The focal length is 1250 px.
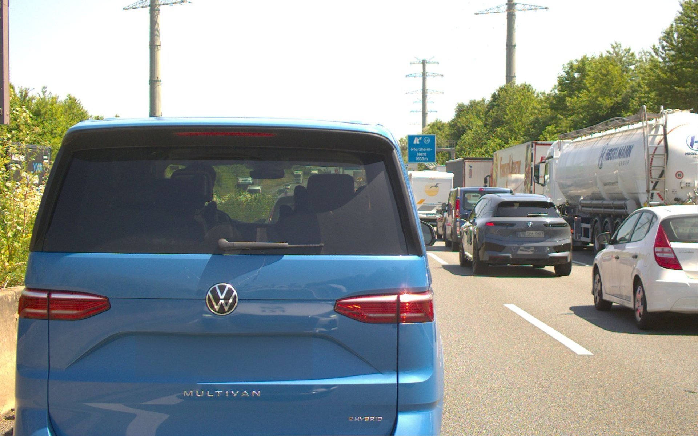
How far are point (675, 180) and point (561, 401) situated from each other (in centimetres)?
2139

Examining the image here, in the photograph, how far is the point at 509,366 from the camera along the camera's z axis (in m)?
11.5

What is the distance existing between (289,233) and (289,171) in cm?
26

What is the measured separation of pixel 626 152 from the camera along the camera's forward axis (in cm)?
3273

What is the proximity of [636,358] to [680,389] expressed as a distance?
73.2 inches

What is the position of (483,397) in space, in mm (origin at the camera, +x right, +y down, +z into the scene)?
(1059, 1415, 9651)

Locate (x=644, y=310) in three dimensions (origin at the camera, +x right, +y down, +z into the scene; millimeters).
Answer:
(3612, 1164, 15109)

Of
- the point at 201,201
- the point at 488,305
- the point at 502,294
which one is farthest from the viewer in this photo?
the point at 502,294

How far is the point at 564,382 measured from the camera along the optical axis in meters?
10.6

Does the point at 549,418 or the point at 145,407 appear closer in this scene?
the point at 145,407

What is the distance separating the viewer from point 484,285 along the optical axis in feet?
73.0

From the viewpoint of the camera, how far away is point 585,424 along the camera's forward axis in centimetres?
854

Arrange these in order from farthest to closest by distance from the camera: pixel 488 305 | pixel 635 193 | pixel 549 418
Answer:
pixel 635 193
pixel 488 305
pixel 549 418

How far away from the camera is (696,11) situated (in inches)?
2914

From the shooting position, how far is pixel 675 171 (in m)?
29.6

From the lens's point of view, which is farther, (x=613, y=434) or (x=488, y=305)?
(x=488, y=305)

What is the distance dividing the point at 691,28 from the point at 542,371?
65770 millimetres

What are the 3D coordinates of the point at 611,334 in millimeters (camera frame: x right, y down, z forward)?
(3061, 1383, 14395)

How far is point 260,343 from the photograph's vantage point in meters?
5.01

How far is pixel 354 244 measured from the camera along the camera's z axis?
5139 mm

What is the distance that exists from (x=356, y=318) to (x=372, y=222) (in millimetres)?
430

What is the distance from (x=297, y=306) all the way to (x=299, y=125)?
86 centimetres

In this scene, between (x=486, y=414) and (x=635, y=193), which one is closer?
(x=486, y=414)
